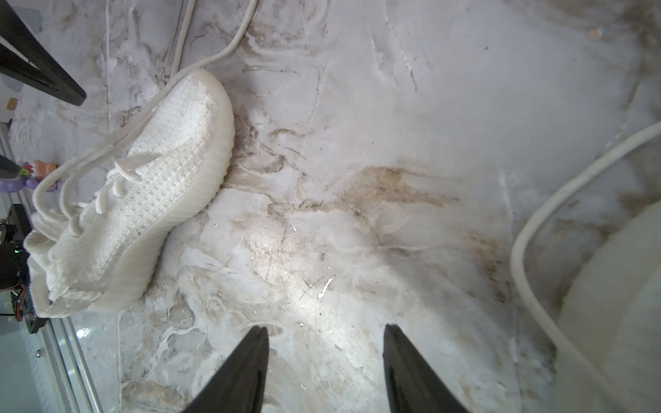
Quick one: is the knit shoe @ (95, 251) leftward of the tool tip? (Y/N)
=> Y
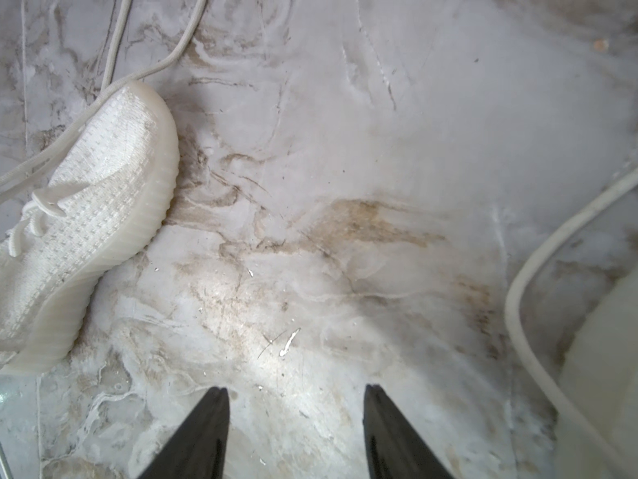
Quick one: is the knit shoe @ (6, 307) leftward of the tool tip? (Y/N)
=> Y
